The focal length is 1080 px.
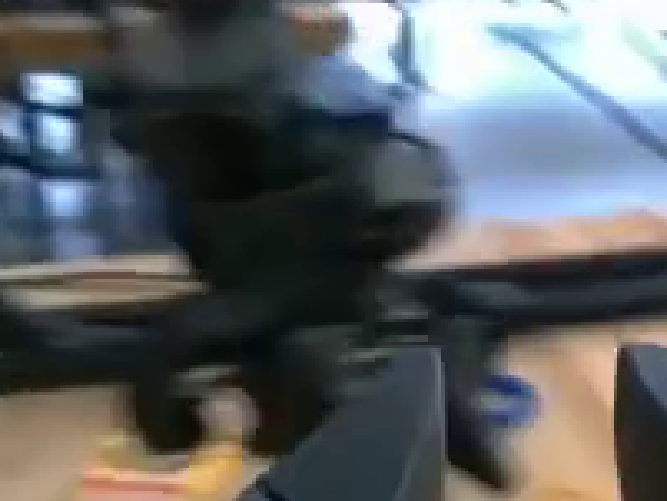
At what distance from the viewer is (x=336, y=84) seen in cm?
44.1

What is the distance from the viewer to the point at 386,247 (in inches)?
16.98

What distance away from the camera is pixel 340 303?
1.412 feet

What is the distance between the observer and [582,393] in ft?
2.088

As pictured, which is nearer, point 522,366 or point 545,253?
point 522,366

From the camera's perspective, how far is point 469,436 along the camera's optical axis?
42.5 cm

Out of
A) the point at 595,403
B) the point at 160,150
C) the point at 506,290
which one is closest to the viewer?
the point at 160,150

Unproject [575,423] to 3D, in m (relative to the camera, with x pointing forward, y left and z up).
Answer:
(0.607, -0.138, -0.098)

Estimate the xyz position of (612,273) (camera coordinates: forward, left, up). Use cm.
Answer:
(74.4, -19.5, -1.6)

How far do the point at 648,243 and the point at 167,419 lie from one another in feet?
1.638

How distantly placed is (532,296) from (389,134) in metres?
0.311

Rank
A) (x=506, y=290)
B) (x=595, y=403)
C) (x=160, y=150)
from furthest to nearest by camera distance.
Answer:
1. (x=506, y=290)
2. (x=595, y=403)
3. (x=160, y=150)

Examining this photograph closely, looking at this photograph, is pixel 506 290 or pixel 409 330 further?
pixel 506 290

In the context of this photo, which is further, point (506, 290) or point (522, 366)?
point (506, 290)

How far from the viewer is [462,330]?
469 mm

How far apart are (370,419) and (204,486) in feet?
1.593

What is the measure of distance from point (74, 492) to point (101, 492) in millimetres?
23

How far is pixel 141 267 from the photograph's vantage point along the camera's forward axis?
2.615ft

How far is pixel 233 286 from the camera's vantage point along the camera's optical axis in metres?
0.437

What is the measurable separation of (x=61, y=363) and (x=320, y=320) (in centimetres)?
29.7

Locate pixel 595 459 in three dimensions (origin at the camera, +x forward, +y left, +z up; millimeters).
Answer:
(572, -141, -112)

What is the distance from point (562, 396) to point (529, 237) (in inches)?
8.21

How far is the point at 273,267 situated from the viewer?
17.01 inches
